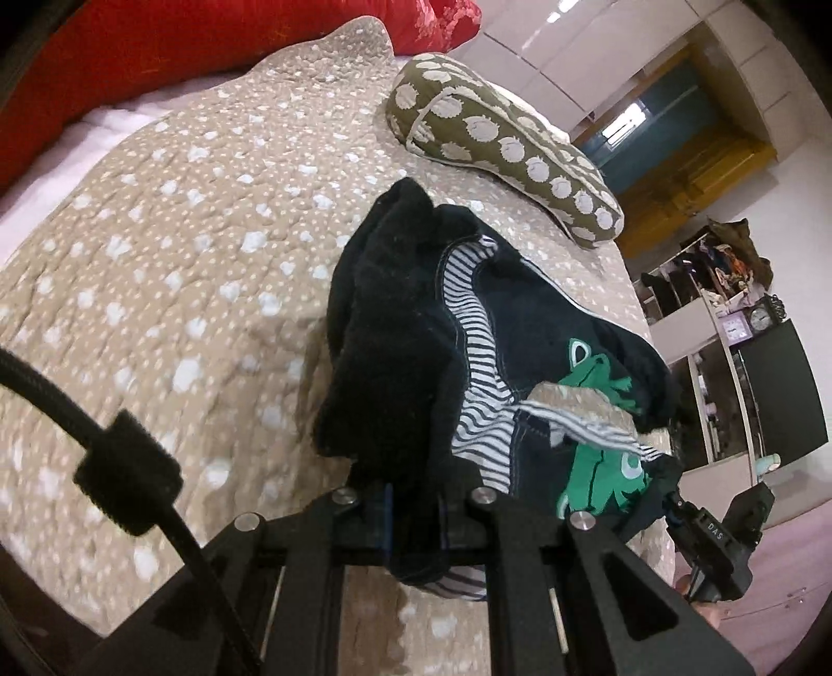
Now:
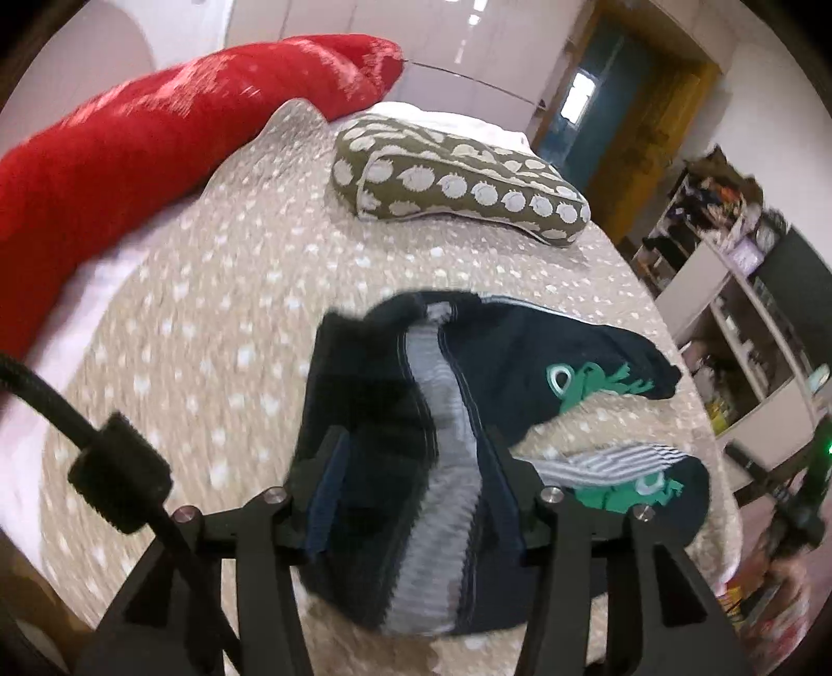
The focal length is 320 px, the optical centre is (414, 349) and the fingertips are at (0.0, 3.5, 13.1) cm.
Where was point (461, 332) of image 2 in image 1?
[494, 280]
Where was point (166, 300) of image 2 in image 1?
[178, 160]
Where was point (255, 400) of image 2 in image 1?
[252, 294]
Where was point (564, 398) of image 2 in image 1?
[572, 373]
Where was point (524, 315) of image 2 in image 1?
[550, 296]
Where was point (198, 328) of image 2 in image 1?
[207, 197]
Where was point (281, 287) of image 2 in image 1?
[312, 183]
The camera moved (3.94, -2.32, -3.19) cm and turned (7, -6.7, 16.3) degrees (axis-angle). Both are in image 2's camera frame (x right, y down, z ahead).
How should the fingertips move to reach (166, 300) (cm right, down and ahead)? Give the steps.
In image 1: (178, 160)
Lens distortion: too large to triangulate
Depth ≈ 22.3 cm
Right of the camera ≈ -22.4 cm
Down from the camera ≈ -4.4 cm
From the fingertips = (right, down, depth) − fingertips = (-22.4, -4.4, 22.3) − (0.0, 3.5, 13.1) = (-22.4, -7.9, 9.2) cm
Between the fingers? no
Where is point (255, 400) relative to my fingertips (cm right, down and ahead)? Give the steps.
In image 1: (252, 294)
Lens distortion: too large to triangulate
Depth ≈ 20.7 cm
Right of the camera ≈ -11.4 cm
Down from the camera ≈ 3.7 cm
From the fingertips = (right, down, depth) − fingertips = (-11.4, 3.7, 20.7) − (0.0, 3.5, 13.1) = (-11.4, 0.2, 7.6) cm
Between the fingers? no
